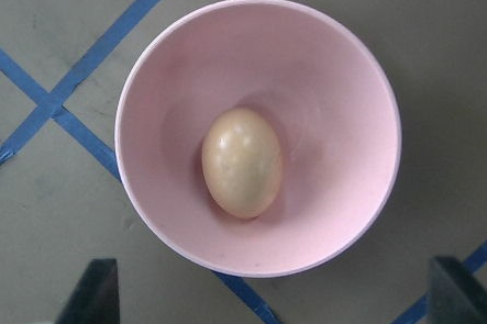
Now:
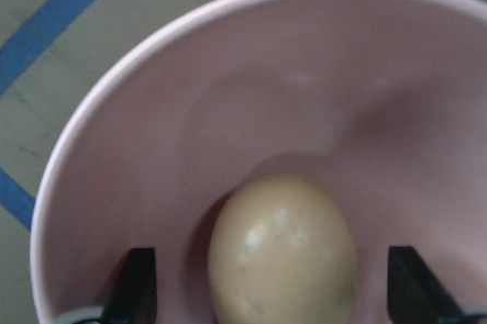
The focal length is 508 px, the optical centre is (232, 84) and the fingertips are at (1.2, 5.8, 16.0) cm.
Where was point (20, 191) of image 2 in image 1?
[93, 137]
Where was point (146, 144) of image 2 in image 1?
[165, 94]
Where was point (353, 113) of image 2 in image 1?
[276, 76]
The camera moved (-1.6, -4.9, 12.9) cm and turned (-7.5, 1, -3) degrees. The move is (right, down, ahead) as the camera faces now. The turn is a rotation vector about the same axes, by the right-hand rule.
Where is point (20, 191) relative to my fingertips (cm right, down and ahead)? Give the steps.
Match in image 1: (93, 137)
Lens distortion: small
With the camera's turn undone = (93, 137) rotated by (7.5, -1, 3) degrees = (83, 63)
Disparity in y = 63 − 191 = -128 px
Pixels from centre = 63 − 84 = -21 px
Depth = (focal length × move down − pixels from centre × move ahead) / disparity = (508 × (-4.9) − (-21) × 12.9) / (-128) = (-2489.2 − (-270.9)) / (-128) = -2218.3 / (-128) = 17.3 cm
Right of the camera = (x − centre x) × depth / focal length = (20 − 232) × 17.3 / 508 = -7.2 cm
Down from the camera = (y − centre y) × depth / focal length = (191 − 84) × 17.3 / 508 = 3.6 cm
From the fingertips = (right, down, depth) − fingertips = (-7.2, 3.6, 17.3) − (1.2, 5.8, 16.0) = (-8.4, -2.2, 1.3) cm
If I closed now, would that point be between the fingertips? no
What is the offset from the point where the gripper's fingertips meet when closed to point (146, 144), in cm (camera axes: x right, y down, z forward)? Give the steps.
Match in image 1: (165, 94)
Lens distortion: small
With the camera's turn undone = (165, 94) rotated by (7.5, -1, 3) degrees = (157, 23)
Disparity in y = 23 − 144 = -121 px
Pixels from centre = 23 − 84 = -61 px
Depth = (focal length × move down − pixels from centre × move ahead) / disparity = (508 × (-4.9) − (-61) × 12.9) / (-121) = (-2489.2 − (-786.9)) / (-121) = -1702.3 / (-121) = 14.1 cm
Right of the camera = (x − centre x) × depth / focal length = (146 − 232) × 14.1 / 508 = -2.4 cm
Down from the camera = (y − centre y) × depth / focal length = (144 − 84) × 14.1 / 508 = 1.7 cm
From the fingertips = (right, down, depth) − fingertips = (-2.4, 1.7, 14.1) − (1.2, 5.8, 16.0) = (-3.6, -4.1, -1.9) cm
If I closed now, would that point be between the fingertips? no
